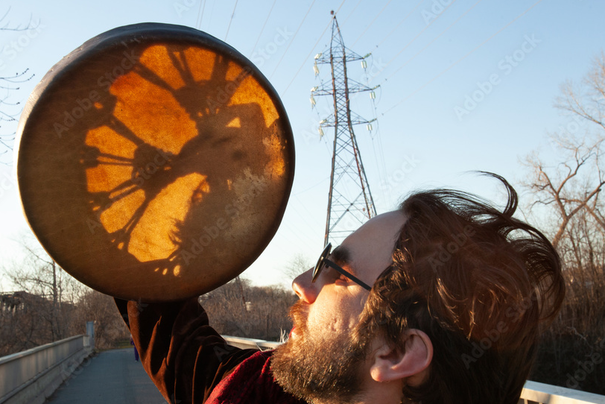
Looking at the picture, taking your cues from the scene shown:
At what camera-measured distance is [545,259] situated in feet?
6.05

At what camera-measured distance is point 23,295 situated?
70.2ft

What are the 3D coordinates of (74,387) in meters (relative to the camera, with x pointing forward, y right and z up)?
(12.23, -5.42, -4.42)

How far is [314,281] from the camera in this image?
205 centimetres

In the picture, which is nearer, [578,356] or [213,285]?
[213,285]

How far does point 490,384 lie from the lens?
1.78m

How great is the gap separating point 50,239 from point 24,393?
8.77 metres

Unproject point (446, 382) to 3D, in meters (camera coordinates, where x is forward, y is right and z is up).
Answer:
(1.78, 0.49, -0.61)

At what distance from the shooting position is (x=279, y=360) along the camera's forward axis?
1873 millimetres

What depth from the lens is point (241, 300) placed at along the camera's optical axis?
109ft

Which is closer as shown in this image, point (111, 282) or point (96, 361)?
point (111, 282)

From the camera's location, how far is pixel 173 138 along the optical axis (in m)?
1.85

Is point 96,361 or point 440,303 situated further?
point 96,361

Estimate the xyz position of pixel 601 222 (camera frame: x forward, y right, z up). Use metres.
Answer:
(17.85, 10.09, -0.70)

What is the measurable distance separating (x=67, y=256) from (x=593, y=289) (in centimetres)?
1781

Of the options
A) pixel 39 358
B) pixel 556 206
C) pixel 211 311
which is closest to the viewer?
pixel 39 358

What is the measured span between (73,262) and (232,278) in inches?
22.4

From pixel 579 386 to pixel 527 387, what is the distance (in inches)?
528

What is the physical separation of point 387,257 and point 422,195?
293 mm

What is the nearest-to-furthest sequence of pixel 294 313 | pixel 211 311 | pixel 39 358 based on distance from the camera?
pixel 294 313, pixel 39 358, pixel 211 311

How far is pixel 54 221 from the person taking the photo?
1.68m

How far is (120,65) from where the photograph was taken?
168cm

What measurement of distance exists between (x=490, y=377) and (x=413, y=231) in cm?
56
